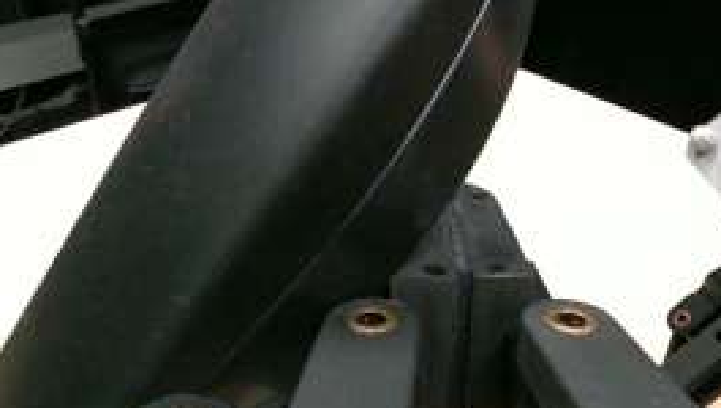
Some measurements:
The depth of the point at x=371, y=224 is 0.081 m.
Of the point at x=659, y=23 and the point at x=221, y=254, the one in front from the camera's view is the point at x=221, y=254.
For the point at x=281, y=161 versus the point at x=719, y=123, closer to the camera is the point at x=281, y=161.
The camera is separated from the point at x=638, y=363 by 0.063 m.
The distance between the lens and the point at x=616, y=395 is 0.058 m.
